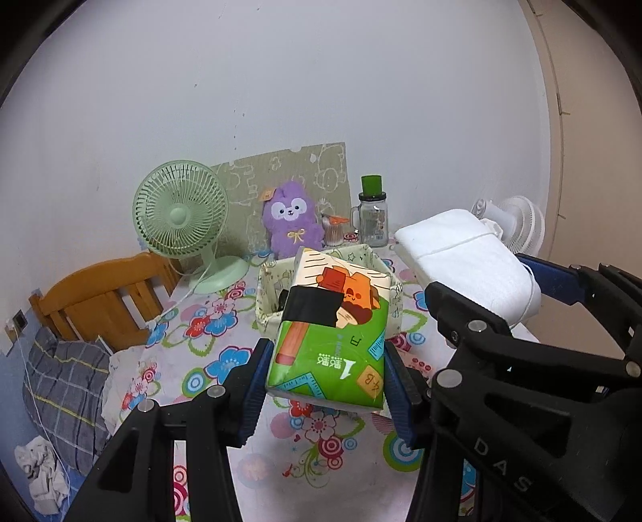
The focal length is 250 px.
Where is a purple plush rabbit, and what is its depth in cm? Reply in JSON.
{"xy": [288, 214], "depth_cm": 60.1}
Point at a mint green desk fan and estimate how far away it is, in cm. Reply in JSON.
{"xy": [179, 211], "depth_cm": 41.4}
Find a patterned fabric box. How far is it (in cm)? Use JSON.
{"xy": [275, 274], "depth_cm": 43.2}
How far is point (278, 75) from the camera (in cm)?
48.8
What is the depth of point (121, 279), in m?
0.626
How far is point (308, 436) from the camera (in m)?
0.250
